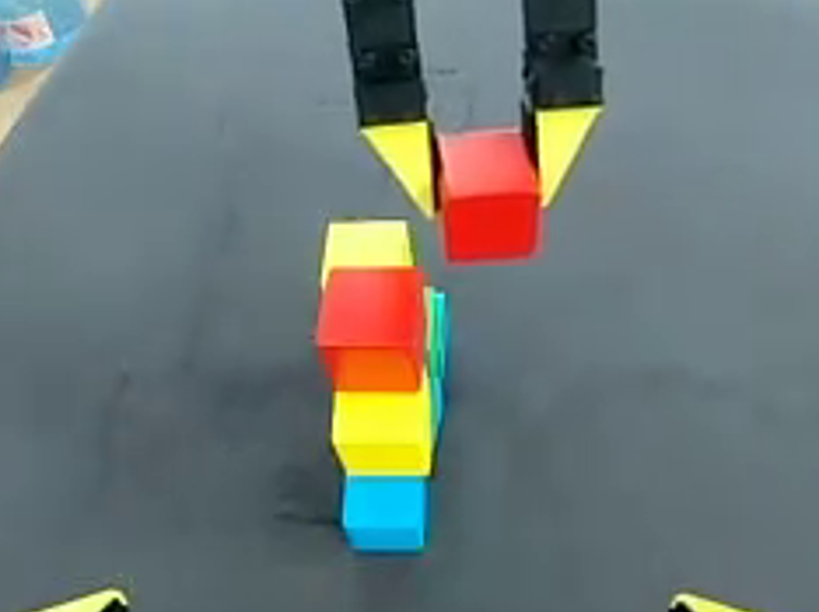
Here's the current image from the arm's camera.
(1) What is the length of the red cube near [488, 180] at its widest or tallest, whichever is longer? Measure in inches.
Solution: 1.7 inches.
(2) How much is the width of the red cube near [488, 180]? Measure in inches.
Solution: 1.2 inches.
(3) Please estimate how far the red cube near [488, 180] lies from the yellow cube near [379, 428]. Measure in inches.
Solution: 3.4 inches.
(4) What depth would a depth sensor at the camera report for the yellow cube near [379, 428]? Measure in inches.
Solution: 9.4 inches.
